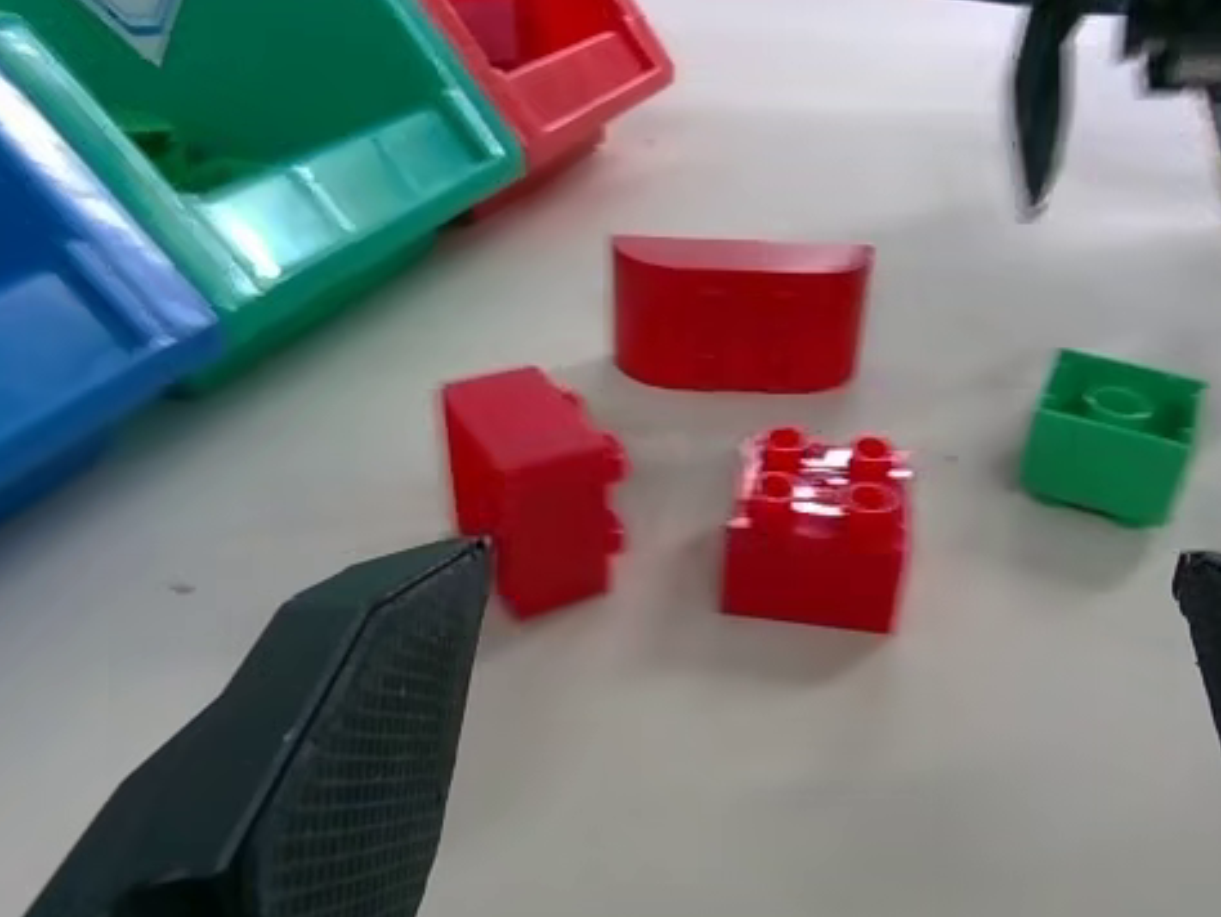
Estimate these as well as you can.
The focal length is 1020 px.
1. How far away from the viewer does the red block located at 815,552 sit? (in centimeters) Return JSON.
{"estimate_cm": 17.2}
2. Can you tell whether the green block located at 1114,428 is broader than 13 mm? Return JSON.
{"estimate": true}
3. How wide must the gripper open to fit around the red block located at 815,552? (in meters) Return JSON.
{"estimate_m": 0.030}
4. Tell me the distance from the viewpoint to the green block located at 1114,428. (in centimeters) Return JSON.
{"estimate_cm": 20.1}
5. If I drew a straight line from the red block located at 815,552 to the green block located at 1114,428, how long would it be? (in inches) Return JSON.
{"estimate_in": 2.8}
